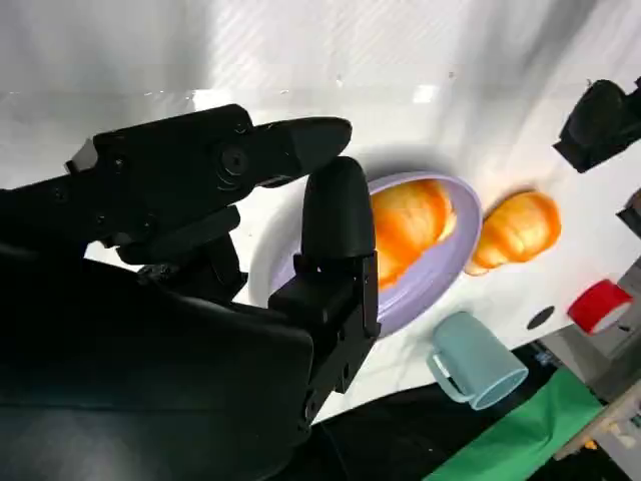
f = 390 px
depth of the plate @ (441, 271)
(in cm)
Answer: 37.2 cm
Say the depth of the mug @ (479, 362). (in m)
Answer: 0.441 m
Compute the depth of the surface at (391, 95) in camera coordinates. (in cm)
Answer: 24.0 cm
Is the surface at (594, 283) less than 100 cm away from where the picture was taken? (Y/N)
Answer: Y
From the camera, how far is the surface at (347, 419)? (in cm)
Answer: 82.2 cm
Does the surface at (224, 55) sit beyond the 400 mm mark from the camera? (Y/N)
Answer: N
